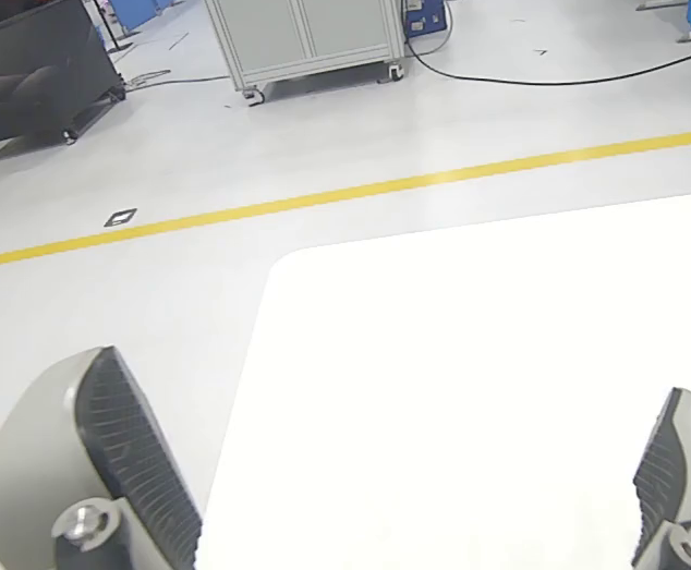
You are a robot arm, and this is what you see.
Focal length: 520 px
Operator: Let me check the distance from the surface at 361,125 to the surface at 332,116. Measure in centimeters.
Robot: Just about 24.5 cm.
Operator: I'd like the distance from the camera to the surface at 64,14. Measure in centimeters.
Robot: Depth: 335.6 cm.
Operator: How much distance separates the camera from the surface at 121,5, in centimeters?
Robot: I'd estimate 594.4 cm.
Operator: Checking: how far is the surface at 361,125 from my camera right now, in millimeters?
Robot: 2589 mm.
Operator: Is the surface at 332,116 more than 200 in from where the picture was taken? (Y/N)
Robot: N
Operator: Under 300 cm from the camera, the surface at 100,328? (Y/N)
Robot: Y
